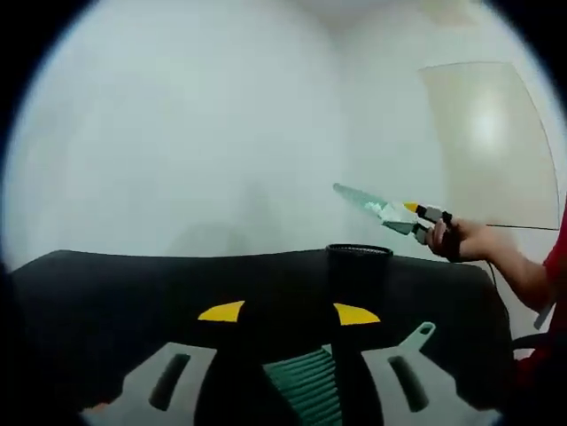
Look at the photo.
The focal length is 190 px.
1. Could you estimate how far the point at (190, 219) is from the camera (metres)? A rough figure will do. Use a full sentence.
The distance from the camera to the point at (190, 219) is 0.51 metres.
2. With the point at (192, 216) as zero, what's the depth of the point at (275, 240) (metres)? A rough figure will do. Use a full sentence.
From the viewpoint, the point at (275, 240) is farther than the point at (192, 216) by approximately 0.20 metres.
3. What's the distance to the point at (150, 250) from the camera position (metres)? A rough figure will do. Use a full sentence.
The scene depth at the point at (150, 250) is 0.43 metres.
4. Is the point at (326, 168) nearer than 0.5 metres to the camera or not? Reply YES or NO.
NO.
